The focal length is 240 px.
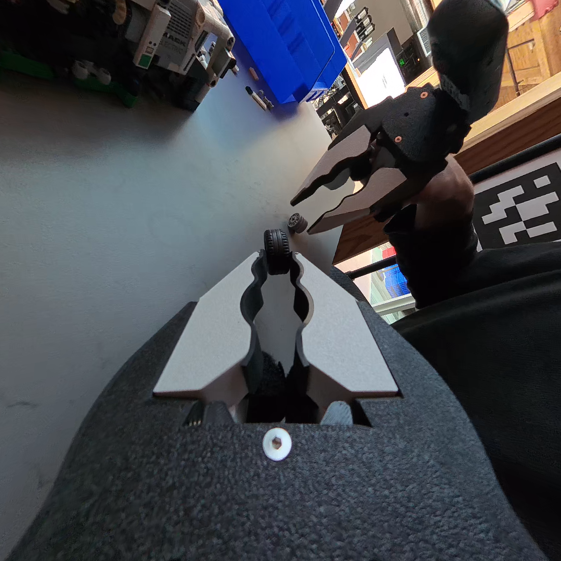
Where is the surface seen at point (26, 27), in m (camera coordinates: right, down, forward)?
(-0.112, -0.112, 0.104)

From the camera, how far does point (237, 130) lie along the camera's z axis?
0.251 metres

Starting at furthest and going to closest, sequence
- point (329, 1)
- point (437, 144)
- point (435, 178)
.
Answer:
point (329, 1) → point (435, 178) → point (437, 144)

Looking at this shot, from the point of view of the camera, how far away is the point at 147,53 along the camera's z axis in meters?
0.134

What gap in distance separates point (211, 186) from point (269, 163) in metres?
0.122

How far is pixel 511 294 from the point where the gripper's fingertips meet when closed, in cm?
26.0

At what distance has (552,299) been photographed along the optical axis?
0.218m

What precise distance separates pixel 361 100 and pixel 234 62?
2.723m

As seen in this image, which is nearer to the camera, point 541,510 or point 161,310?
point 161,310

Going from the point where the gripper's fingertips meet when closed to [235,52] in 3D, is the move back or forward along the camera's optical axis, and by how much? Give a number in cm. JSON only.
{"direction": "forward", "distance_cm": 16.7}

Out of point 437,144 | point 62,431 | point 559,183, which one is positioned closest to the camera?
point 62,431

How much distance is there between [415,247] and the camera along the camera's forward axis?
31.3cm

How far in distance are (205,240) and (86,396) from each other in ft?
0.351

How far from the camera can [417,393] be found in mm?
64

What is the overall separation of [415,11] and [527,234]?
663.6 centimetres

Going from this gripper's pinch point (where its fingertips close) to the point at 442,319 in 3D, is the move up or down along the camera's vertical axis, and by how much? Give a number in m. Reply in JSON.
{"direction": "down", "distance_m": 0.058}

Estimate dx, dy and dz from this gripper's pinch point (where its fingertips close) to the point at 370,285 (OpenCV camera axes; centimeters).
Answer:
(110.3, 7.7, 271.8)

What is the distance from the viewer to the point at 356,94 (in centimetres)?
225.9

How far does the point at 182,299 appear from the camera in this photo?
13.7cm

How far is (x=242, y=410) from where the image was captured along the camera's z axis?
0.143 metres

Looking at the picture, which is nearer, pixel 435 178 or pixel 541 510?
pixel 541 510

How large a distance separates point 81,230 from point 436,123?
27.5 centimetres

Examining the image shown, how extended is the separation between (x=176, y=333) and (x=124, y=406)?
0.025m

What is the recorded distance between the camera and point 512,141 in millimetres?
590

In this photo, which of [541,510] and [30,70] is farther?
[541,510]

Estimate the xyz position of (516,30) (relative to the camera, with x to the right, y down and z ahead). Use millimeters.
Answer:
(3793, -4018, 3784)

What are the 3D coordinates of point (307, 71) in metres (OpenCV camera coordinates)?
(0.039, -0.304, 0.343)
